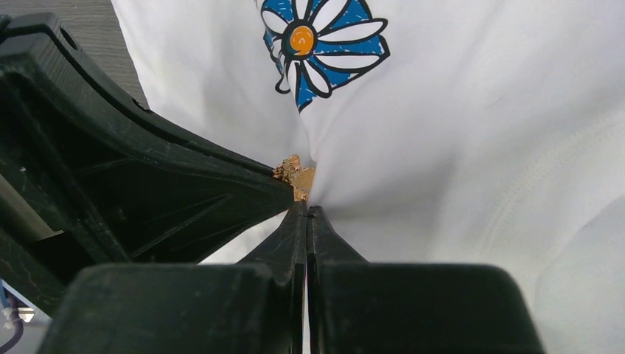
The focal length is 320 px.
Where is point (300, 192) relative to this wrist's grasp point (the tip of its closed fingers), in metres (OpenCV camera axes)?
(-0.004, -0.009, 0.018)

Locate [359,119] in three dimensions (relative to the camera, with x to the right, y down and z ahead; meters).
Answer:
(0.023, -0.031, 0.166)

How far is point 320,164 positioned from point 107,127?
102 mm

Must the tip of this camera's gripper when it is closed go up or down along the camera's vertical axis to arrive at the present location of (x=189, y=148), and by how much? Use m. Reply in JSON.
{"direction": "up", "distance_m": 0.028}

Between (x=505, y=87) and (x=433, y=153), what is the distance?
4.1cm

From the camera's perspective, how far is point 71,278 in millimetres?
106

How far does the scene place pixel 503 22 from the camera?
0.138 m

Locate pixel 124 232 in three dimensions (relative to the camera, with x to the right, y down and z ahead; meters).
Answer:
(-0.072, 0.021, 0.119)

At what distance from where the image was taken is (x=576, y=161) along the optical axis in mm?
127

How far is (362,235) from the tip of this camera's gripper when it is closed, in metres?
0.038

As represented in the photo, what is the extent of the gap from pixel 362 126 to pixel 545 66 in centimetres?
8.2

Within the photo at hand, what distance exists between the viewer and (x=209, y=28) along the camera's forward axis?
21.4 cm

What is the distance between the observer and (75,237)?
0.104 m

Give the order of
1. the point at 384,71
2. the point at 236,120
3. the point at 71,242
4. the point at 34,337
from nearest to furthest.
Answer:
the point at 71,242 → the point at 384,71 → the point at 236,120 → the point at 34,337

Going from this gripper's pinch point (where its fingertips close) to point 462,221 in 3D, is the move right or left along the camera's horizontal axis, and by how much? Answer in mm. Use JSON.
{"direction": "right", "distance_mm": 72}

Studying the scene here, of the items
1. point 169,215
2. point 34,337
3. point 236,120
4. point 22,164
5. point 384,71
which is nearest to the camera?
point 22,164

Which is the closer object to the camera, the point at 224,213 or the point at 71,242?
the point at 71,242

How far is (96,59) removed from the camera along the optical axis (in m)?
0.282

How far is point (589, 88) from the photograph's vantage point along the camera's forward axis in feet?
0.412

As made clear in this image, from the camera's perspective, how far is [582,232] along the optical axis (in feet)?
0.419

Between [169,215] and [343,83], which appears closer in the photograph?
[169,215]

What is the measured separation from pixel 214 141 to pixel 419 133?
0.440ft

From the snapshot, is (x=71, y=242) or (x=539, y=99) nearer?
(x=71, y=242)

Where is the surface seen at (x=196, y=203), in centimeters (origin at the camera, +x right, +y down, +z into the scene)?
(-5.0, 1.1, 13.5)

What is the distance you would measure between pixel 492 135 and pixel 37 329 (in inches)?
18.03

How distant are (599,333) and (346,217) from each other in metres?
0.114

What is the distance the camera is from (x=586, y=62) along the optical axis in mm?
126
